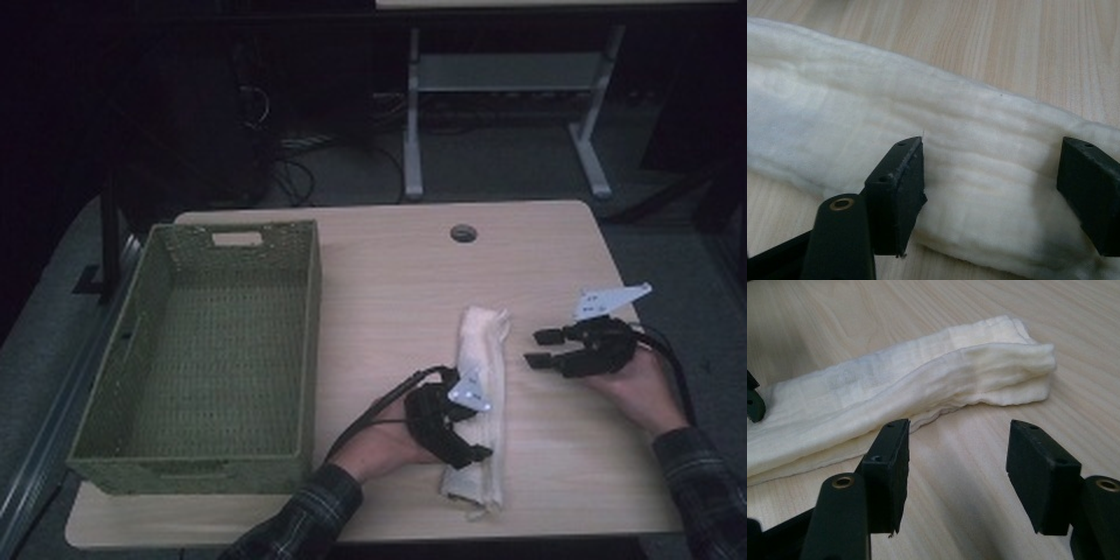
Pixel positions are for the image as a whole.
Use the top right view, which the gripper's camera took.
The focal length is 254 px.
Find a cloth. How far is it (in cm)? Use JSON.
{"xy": [839, 117], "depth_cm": 10.2}
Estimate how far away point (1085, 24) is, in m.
0.15
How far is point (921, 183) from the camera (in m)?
0.09
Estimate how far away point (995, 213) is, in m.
0.09
